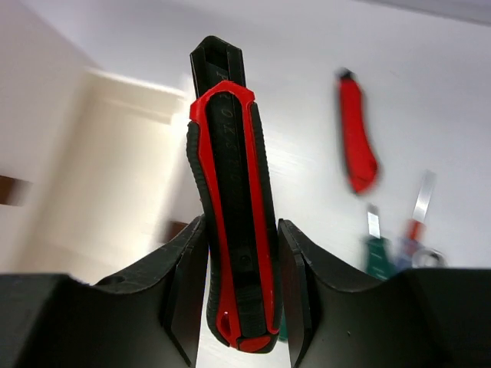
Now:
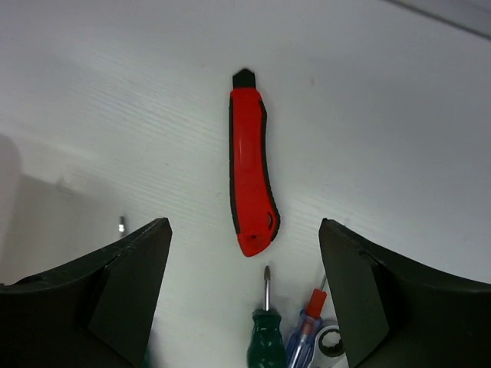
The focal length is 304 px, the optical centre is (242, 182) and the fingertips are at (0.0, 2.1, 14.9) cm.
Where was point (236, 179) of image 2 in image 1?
[347, 140]
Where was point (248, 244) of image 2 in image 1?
[360, 185]
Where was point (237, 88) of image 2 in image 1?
[343, 83]
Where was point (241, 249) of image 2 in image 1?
[355, 188]
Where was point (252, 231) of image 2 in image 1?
[362, 176]
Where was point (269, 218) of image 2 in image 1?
[373, 166]
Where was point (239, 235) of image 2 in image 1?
[353, 179]
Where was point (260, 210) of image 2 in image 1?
[366, 161]
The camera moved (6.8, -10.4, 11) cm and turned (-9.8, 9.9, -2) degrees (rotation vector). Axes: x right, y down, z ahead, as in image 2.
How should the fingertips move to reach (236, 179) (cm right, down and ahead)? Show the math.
Match in image 1: (347, 140)
Lens distortion: small
With the camera's turn undone = (347, 140) rotated by (9.8, -9.9, 2) degrees = (296, 91)
Disparity in y = 91 − 179 = -88 px
Pixels from centre = 91 − 182 = -91 px
Depth = (focal length × move down − pixels from centre × move ahead) / disparity = (304 × (-10.4) − (-91) × 11) / (-88) = (-3161.6 − (-1001)) / (-88) = -2160.6 / (-88) = 24.6 cm
Right of the camera = (x − centre x) × depth / focal length = (236 − 242) × 24.6 / 304 = -0.5 cm
Down from the camera = (y − centre y) × depth / focal length = (179 − 182) × 24.6 / 304 = -0.2 cm
Offset = (right, down, depth) − fingertips = (-0.5, -0.2, 24.6) − (0.0, 2.1, 14.9) = (-0.5, -2.3, 9.7) cm
Would closing now pinch that exact spot? no
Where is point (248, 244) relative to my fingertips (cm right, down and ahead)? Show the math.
Match in image 1: (360, 185)
Lens distortion: small
With the camera's turn undone = (360, 185) rotated by (9.8, -9.9, 2) degrees = (304, 137)
Disparity in y = 137 − 244 = -107 px
Pixels from centre = 137 − 182 = -45 px
Depth = (focal length × move down − pixels from centre × move ahead) / disparity = (304 × (-10.4) − (-45) × 11) / (-107) = (-3161.6 − (-495)) / (-107) = -2666.6 / (-107) = 24.9 cm
Right of the camera = (x − centre x) × depth / focal length = (248 − 242) × 24.9 / 304 = 0.5 cm
Down from the camera = (y − centre y) × depth / focal length = (244 − 182) × 24.9 / 304 = 5.1 cm
Offset = (right, down, depth) − fingertips = (0.5, 5.1, 24.9) − (0.0, 2.1, 14.9) = (0.5, 3.0, 10.0) cm
Would closing now pinch that exact spot? no
